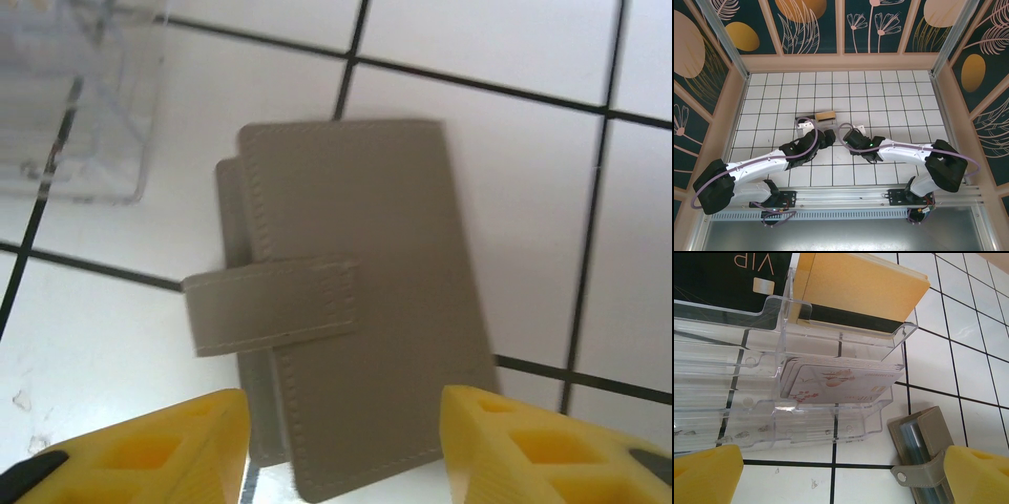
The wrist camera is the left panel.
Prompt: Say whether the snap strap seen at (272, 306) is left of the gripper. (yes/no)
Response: yes

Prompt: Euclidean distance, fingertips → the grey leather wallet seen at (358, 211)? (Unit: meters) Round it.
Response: That's about 0.06 meters.

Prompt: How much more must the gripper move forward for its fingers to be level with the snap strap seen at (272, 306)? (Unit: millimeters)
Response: 24 millimeters along the approach axis.

